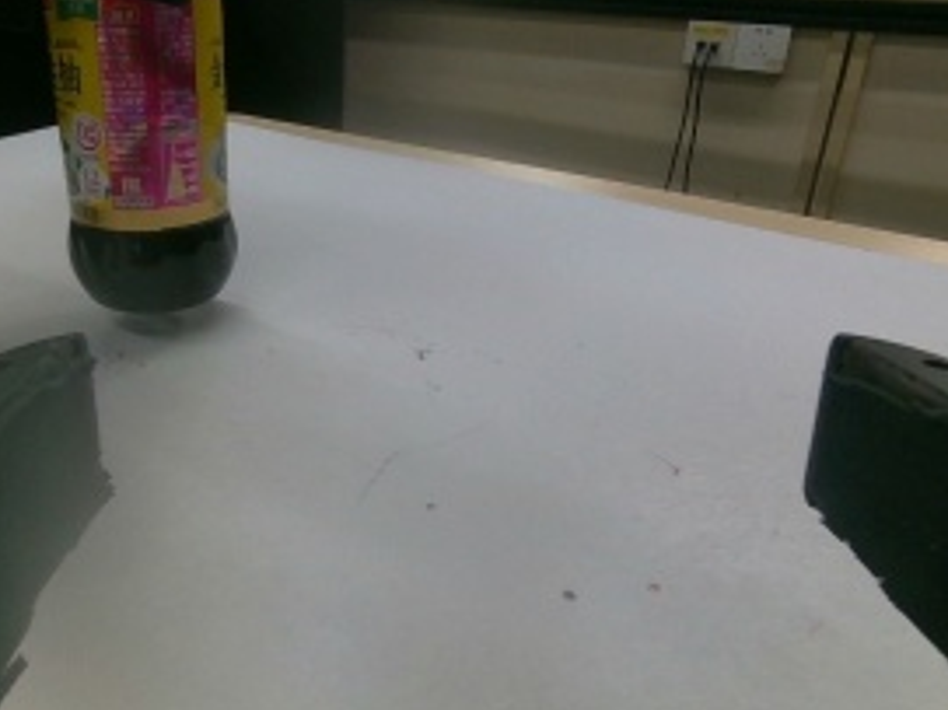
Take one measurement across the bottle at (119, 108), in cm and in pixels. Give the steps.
True size: about 6.0 cm
Edge pixels: (56, 112), (227, 102)
Size in pixels = sqrt((227 - 56)^2 + (112 - 102)^2) = 171 px
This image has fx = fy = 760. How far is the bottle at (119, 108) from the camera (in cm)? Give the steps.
Distance from the camera = focal length * true size / size in pixels = 760 * 6.0 / 171 = 26.7 cm
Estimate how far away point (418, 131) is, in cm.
178.5
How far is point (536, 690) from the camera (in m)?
0.17
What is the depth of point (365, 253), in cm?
39.1
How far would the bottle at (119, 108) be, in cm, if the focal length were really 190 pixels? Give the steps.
Distance from the camera = focal length * true size / size in pixels = 190 * 6.0 / 171 = 6.7 cm
